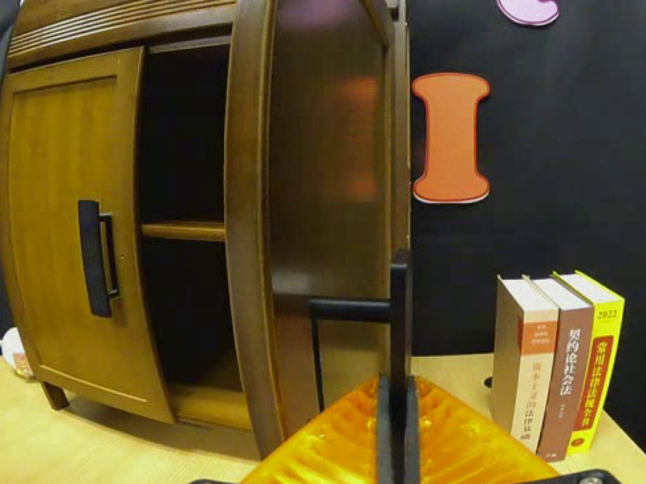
| estimated depth of the spot at pixel <159, 74> (inches) | 18 |
| more distant: the spot at pixel <602, 7> or the spot at pixel <398, 1> | spot at pixel <602, 7> |
| depth margin the spot at pixel <466, 117> over the spot at pixel <579, 329> (inches) | 18 |
| Euclidean the spot at pixel <602, 7>–the spot at pixel <398, 1> (inches) | 33 |
| depth at the spot at pixel <640, 61> (inches) | 29 |
